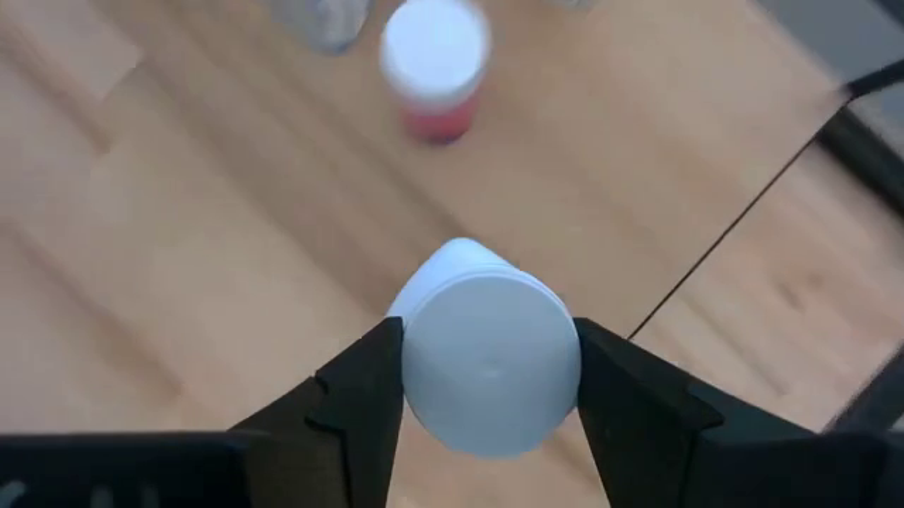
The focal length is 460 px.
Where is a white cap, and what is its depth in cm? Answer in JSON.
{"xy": [434, 47], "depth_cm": 16.8}
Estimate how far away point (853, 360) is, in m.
0.296
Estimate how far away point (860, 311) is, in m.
0.296
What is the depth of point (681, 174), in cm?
24.8
